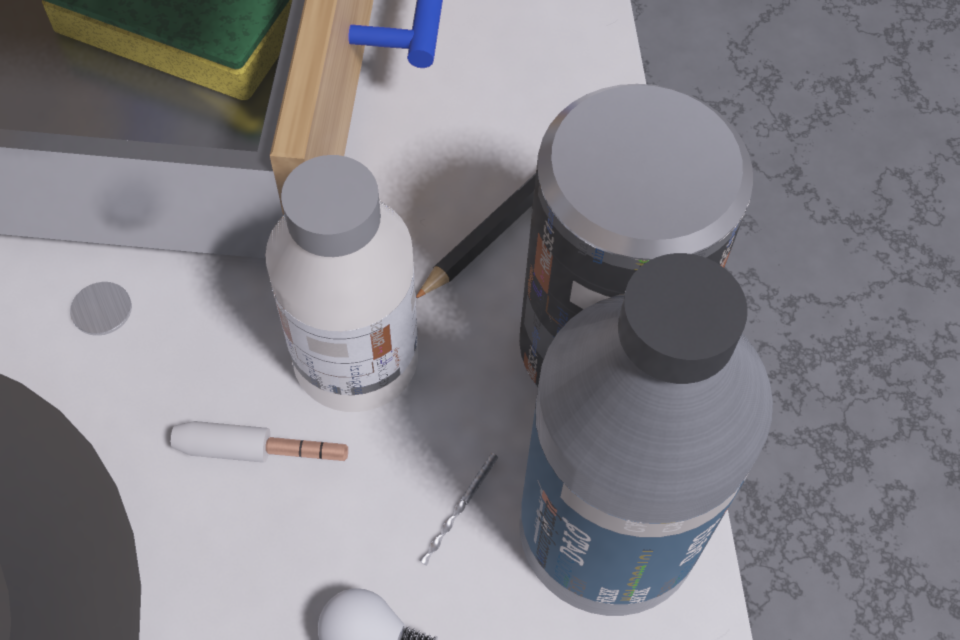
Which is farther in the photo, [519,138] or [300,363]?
[519,138]

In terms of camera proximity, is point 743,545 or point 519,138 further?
point 743,545

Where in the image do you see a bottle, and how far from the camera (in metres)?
(642, 436), 0.304 metres

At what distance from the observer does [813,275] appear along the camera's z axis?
4.172 feet

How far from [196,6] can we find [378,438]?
202 millimetres

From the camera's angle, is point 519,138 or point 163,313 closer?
point 163,313

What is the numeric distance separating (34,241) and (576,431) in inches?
10.79

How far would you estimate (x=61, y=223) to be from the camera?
1.519 feet

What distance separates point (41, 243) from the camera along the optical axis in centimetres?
48.2

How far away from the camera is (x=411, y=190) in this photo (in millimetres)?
498

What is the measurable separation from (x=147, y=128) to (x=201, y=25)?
0.05 metres

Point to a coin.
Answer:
[101, 308]

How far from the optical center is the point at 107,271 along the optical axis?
1.562ft

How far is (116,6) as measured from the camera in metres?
0.50

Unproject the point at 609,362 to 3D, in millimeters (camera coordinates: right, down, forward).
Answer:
(33, 11, 304)

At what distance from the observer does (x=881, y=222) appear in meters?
1.31

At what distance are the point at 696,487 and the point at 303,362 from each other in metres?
0.17

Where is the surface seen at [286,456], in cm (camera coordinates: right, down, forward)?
(-7.2, 5.1, 43.9)

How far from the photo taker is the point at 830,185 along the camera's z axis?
52.36 inches
